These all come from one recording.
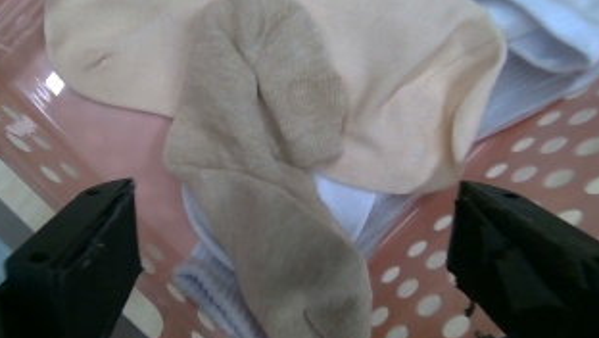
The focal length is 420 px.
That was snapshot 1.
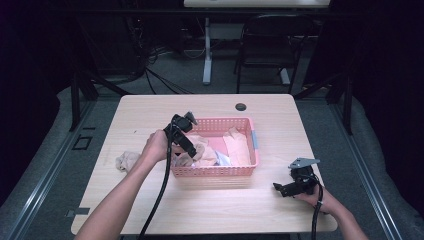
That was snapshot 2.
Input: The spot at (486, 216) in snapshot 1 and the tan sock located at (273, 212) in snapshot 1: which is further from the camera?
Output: the tan sock located at (273, 212) in snapshot 1
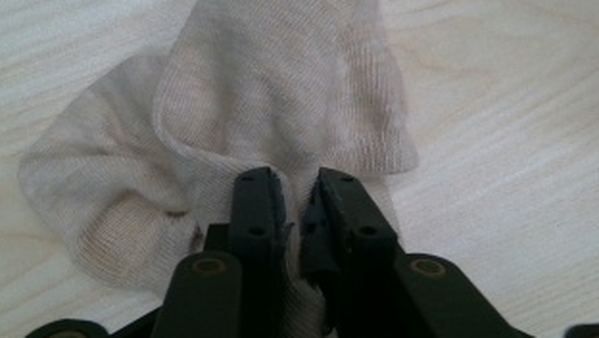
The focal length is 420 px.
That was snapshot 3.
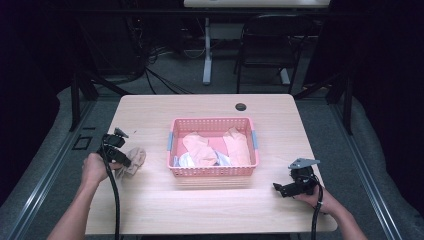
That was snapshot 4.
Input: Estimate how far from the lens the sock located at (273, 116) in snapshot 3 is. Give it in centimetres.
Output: approximately 9.5cm
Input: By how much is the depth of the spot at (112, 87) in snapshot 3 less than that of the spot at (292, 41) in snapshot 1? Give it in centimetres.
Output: 5.0cm
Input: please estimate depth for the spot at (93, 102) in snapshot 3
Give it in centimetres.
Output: approximately 10.5cm
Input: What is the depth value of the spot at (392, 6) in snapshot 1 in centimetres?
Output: approximately 16.3cm
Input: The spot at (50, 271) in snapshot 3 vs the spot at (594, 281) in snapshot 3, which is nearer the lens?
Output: the spot at (50, 271) in snapshot 3
